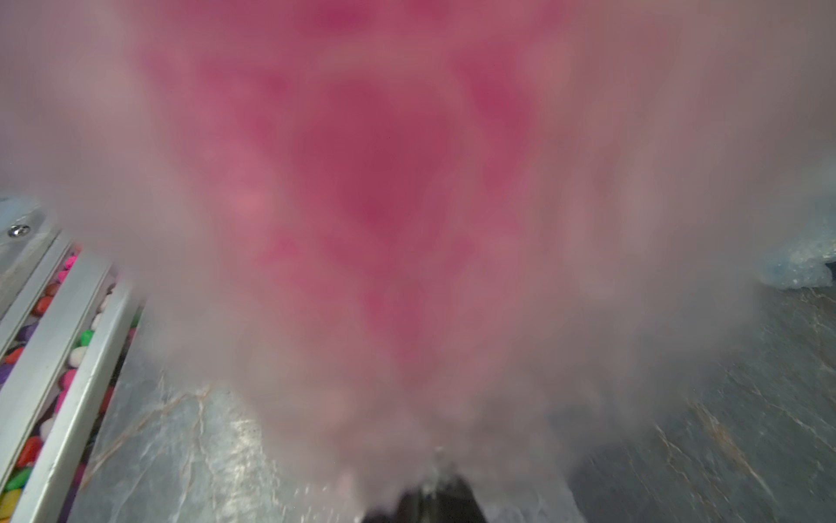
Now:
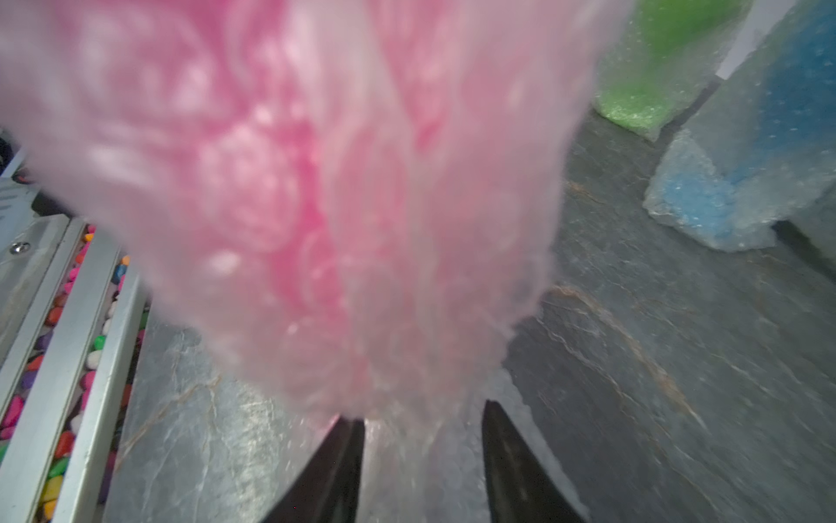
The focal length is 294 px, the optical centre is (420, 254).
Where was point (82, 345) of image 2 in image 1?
[66, 340]
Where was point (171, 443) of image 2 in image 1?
[148, 461]
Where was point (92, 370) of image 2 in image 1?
[73, 368]
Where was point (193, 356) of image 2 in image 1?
[185, 361]
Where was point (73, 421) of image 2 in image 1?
[44, 425]
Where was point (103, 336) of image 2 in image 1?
[91, 331]
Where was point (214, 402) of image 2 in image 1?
[201, 416]
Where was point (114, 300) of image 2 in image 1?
[108, 292]
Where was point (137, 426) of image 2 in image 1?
[113, 437]
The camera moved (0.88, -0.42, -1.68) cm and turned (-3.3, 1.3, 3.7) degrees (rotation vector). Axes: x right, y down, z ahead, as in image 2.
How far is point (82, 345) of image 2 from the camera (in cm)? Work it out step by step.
Same point in image 1: (66, 340)
Lens distortion: small
Corrected for the turn = (66, 340) rotated by (3.3, -1.3, -3.7) degrees = (62, 347)
Parallax in x = 62 − 82 = -20 px
Pixels from centre = 62 − 420 = -358 px
Depth = (focal length × move right − pixels from centre × move ahead) / parallax = (294 × 0.88 − (-358) × (-1.68)) / (-20) = (258.72 − 601.44) / (-20) = -342.72 / (-20) = 17.1 cm
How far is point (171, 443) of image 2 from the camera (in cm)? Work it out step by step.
Same point in image 1: (148, 461)
Lens distortion: small, but non-square pixels can throw off triangulation
Depth ≈ 14.8 cm
